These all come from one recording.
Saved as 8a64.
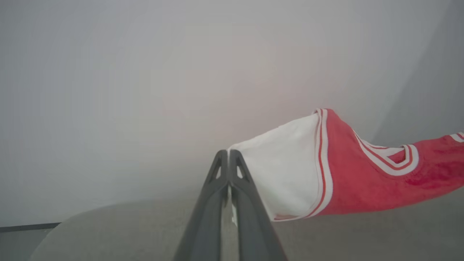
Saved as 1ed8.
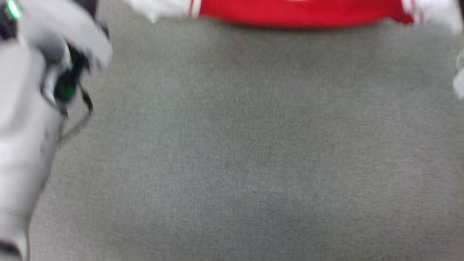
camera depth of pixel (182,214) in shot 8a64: 31.3 centimetres
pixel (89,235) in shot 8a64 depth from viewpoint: 27.9 centimetres
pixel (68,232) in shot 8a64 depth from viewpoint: 28.7 centimetres
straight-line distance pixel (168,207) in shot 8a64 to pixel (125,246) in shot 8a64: 8.5 centimetres
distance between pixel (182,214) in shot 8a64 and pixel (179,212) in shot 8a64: 0.8 centimetres
